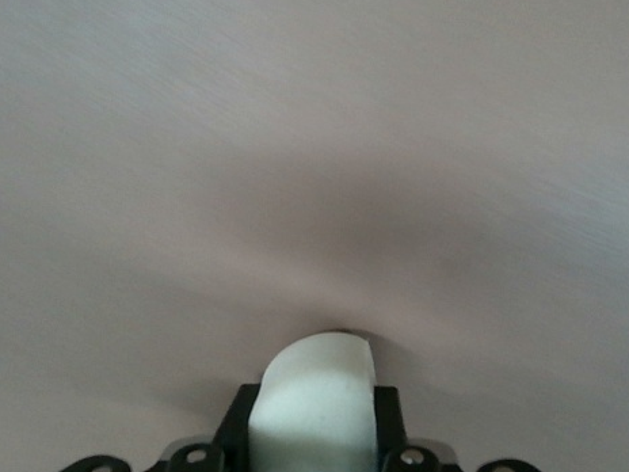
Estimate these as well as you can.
**Say the depth of the bun at pixel (313, 383). Report lengths in cm.**
13.4 cm

**Say the depth of the spot at (397, 233). Report lengths in cm.**
15.1 cm

**Say the depth of the spot at (488, 413). Report lengths in cm.**
16.1 cm

**Say the depth of the spot at (487, 118). Report lengths in cm.**
14.3 cm

**Say the depth of the spot at (206, 284). Report lengths in cm.**
15.7 cm

**Say the depth of the spot at (374, 10). Report lengths in cm.**
13.9 cm

